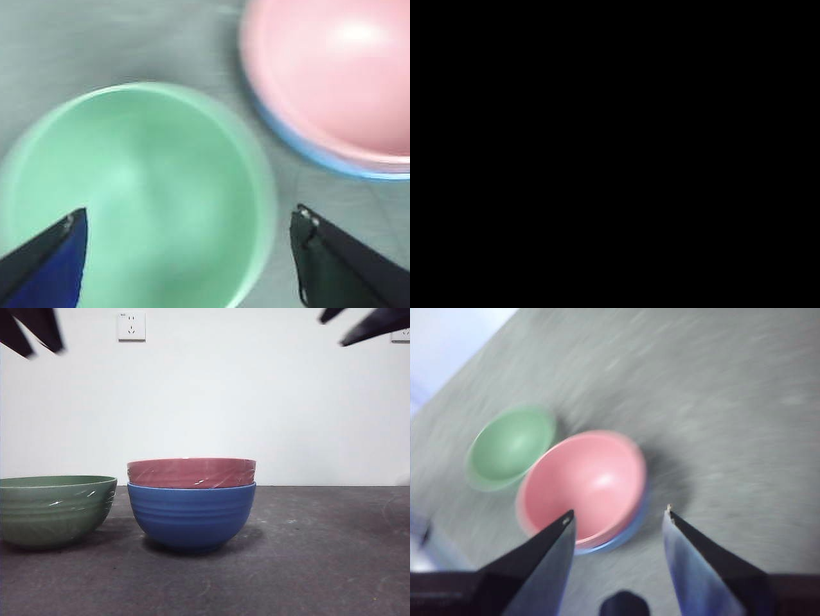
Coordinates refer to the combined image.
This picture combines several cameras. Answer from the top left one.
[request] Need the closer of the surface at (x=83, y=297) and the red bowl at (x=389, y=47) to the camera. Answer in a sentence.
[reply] Measured from the camera, the closer of the surface at (x=83, y=297) and the red bowl at (x=389, y=47) is the surface at (x=83, y=297).
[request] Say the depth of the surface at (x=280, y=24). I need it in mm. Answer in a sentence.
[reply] Looking through the camera, the surface at (x=280, y=24) is about 331 millimeters away.
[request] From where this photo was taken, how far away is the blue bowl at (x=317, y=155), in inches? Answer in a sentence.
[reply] From the viewpoint of this photo, the blue bowl at (x=317, y=155) is 12.5 inches away.
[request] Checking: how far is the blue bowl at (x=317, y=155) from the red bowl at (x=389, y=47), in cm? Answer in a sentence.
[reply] Between the blue bowl at (x=317, y=155) and the red bowl at (x=389, y=47), the distance is 10.8 centimeters.
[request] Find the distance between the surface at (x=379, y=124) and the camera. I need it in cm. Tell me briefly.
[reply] The surface at (x=379, y=124) sits 34.8 centimeters from the camera.
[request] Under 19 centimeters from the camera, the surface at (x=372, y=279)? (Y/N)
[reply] Y
